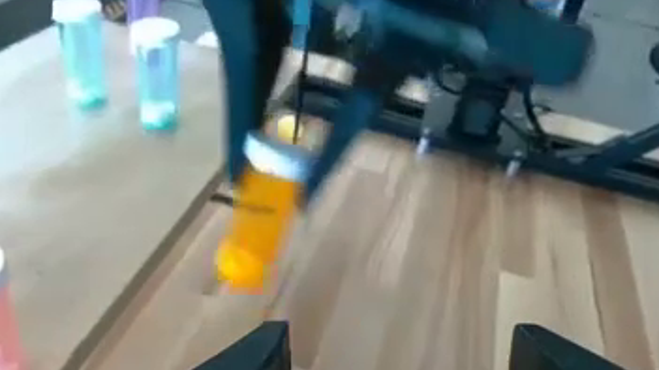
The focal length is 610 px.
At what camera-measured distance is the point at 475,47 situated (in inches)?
8.84

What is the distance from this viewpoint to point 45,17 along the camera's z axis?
2896mm

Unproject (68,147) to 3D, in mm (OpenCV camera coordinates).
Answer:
(-150, -21, 360)

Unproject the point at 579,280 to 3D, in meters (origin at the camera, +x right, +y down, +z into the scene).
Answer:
(0.233, 0.089, 0.550)

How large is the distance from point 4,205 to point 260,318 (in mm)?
209

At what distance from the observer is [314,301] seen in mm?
488

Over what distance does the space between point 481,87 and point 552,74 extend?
18.90 inches

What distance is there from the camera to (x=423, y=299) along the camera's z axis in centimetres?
50.3

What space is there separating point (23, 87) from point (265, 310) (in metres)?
0.227

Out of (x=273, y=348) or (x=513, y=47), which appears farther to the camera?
(x=513, y=47)

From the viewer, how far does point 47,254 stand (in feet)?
0.940

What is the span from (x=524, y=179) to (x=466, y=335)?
273mm

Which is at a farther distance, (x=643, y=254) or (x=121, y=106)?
(x=643, y=254)

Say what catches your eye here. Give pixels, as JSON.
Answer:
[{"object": "orange bottle", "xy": [254, 228]}]

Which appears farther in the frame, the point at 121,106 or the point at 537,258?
the point at 537,258

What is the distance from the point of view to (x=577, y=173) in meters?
0.699

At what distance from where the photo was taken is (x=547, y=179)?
0.700 m

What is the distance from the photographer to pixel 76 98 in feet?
1.318
